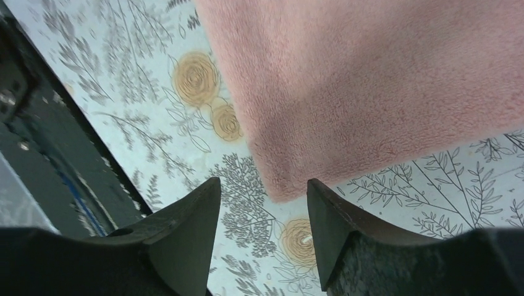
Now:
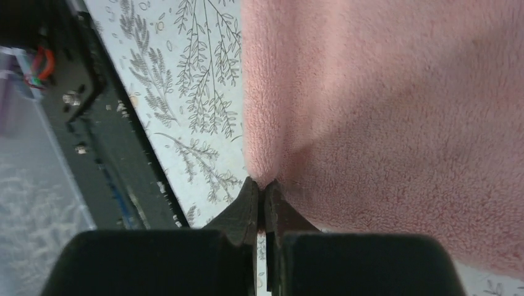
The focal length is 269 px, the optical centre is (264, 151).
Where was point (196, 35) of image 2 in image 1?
[114, 21]
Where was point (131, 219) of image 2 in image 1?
[83, 200]
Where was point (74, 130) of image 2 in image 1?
[14, 128]
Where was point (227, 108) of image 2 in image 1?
[149, 78]
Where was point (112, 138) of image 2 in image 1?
[53, 128]
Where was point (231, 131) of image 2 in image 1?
[156, 96]
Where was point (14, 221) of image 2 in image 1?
out of view
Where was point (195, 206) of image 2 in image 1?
[138, 171]
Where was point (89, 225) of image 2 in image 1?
[43, 219]
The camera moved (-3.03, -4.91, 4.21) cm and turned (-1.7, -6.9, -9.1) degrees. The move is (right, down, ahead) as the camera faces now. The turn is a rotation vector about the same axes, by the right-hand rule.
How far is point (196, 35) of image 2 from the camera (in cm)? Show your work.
In image 1: (114, 21)
Lens distortion: small
With the camera's turn undone = (114, 21) rotated by (1.7, 6.9, 9.1) degrees = (174, -1)
Disparity in y = -1 - 35 = -36 px
Pixels from centre = -1 - 151 = -152 px
Depth = (focal length × move down - pixels from centre × move ahead) / disparity = (269 × (-4.91) - (-152) × 4.21) / (-36) = (-1320.79 - (-639.92)) / (-36) = -680.87 / (-36) = 18.9 cm
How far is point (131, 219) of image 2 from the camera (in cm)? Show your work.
In image 1: (83, 200)
Lens distortion: small
With the camera's turn undone = (83, 200) rotated by (1.7, 6.9, 9.1) degrees = (123, 164)
Disparity in y = 164 - 219 = -55 px
Pixels from centre = 164 - 151 = 13 px
Depth = (focal length × move down - pixels from centre × move ahead) / disparity = (269 × (-4.91) - 13 × 4.21) / (-55) = (-1320.79 - 54.73) / (-55) = -1375.52 / (-55) = 25.0 cm
